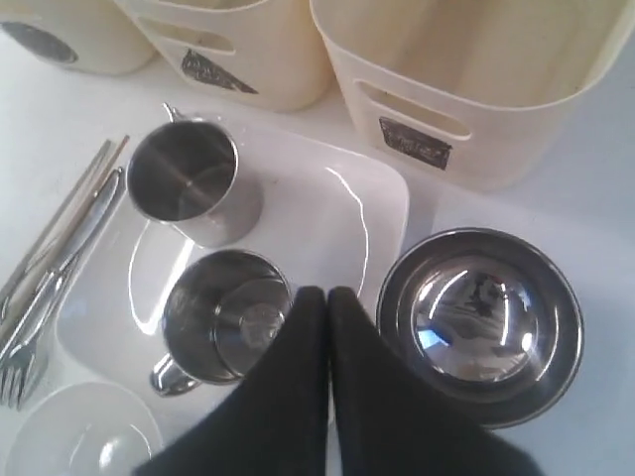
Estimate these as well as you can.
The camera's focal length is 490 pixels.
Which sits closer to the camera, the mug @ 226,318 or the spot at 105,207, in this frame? The mug @ 226,318
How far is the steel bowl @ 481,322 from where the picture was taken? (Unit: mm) 326 mm
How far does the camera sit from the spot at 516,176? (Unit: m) 0.36 m
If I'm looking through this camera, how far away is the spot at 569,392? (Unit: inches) 13 in
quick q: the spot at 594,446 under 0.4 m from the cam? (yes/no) Yes
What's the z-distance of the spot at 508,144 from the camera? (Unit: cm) 30 cm
